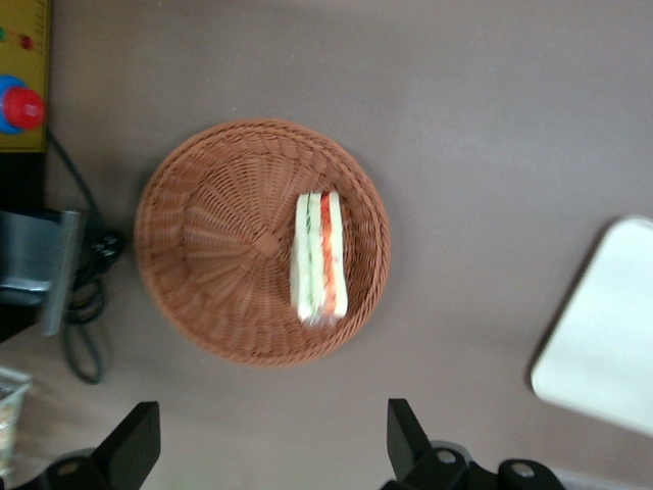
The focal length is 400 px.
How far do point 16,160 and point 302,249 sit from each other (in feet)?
1.08

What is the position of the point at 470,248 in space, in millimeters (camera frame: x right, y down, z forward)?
(179, -2, 500)

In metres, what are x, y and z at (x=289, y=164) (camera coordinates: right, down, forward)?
(-0.047, -0.101, 0.470)

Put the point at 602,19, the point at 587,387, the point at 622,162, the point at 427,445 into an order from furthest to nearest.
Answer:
the point at 587,387, the point at 622,162, the point at 602,19, the point at 427,445

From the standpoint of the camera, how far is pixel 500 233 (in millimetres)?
494

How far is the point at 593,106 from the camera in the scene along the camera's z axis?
0.46m

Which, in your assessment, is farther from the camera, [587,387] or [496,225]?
[587,387]

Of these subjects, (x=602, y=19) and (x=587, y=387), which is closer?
(x=602, y=19)

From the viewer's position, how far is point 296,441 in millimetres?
575

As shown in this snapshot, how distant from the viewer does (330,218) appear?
17.42 inches

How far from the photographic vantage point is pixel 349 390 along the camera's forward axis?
553mm

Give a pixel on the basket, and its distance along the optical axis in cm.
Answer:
[204, 246], 49.5 cm

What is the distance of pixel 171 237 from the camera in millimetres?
482

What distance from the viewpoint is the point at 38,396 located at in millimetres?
567

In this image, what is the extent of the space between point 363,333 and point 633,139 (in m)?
0.40

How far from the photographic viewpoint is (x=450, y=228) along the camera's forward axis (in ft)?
1.62

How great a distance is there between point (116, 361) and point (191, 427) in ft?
0.47

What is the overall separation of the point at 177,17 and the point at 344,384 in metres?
0.50
